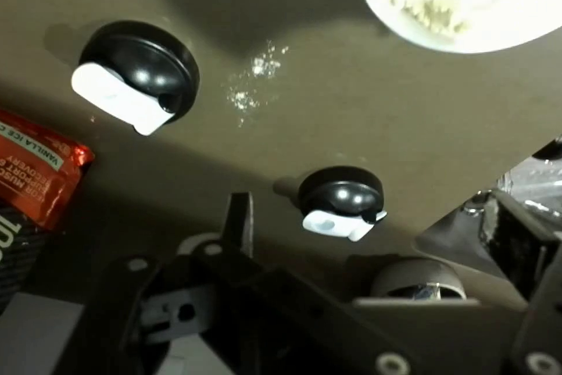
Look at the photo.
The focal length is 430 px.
What's the depth of the black lid in this frame? Use cm. Around 44.0 cm.
Ignore everything else; how wide is the black lid? Use cm. It measures about 10.0 cm.
